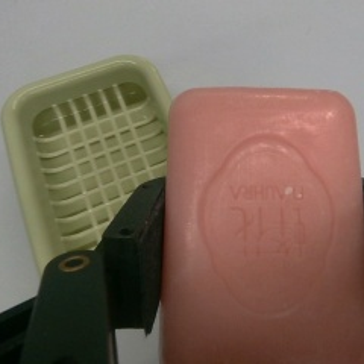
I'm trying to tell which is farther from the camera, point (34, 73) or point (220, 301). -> point (34, 73)
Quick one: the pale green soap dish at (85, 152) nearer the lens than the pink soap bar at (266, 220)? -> no
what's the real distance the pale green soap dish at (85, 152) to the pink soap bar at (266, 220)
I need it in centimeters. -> 13.2
